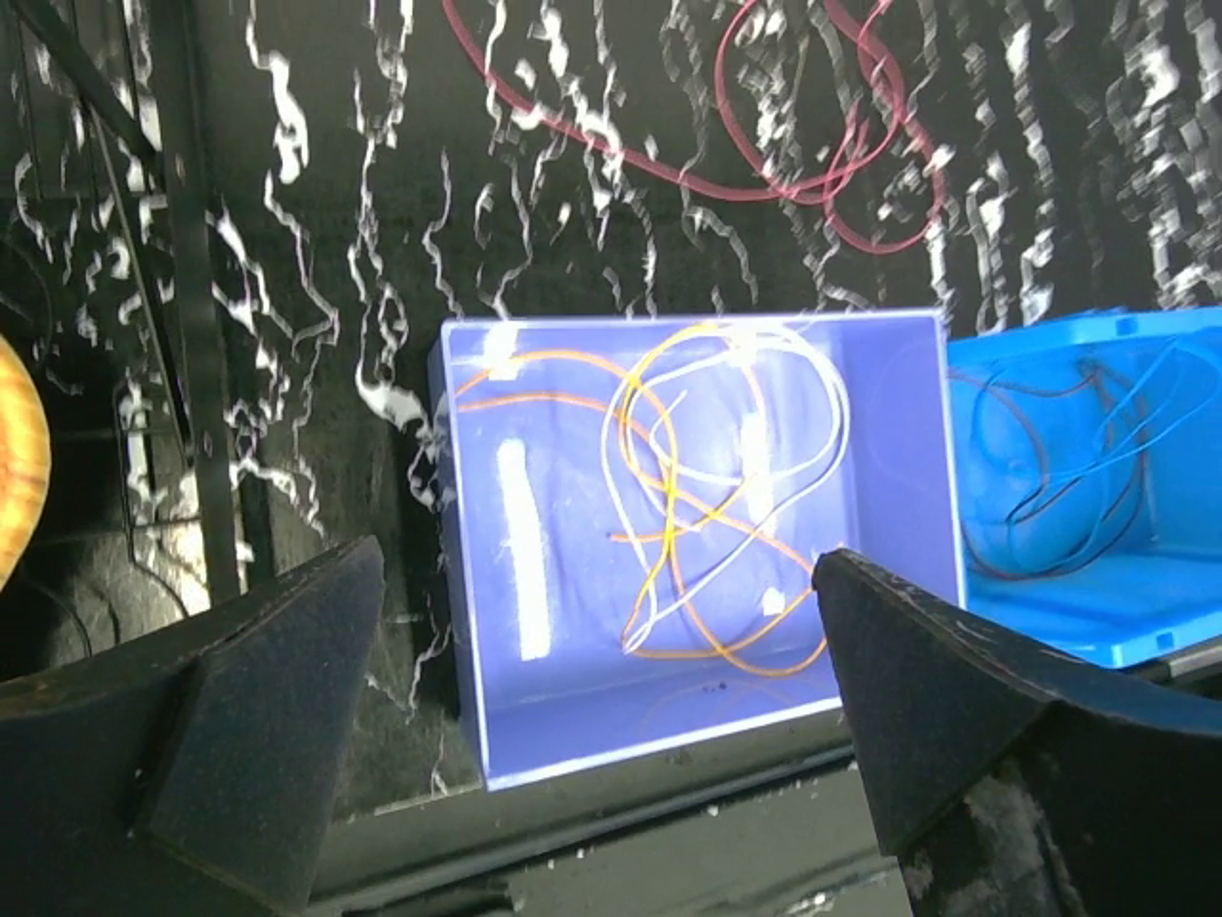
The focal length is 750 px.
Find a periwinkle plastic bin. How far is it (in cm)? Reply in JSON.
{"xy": [545, 583], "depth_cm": 34.4}
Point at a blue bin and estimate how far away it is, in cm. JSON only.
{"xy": [1089, 415], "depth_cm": 46.3}
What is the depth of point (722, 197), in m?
0.385
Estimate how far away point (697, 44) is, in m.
0.384
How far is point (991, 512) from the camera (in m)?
0.435
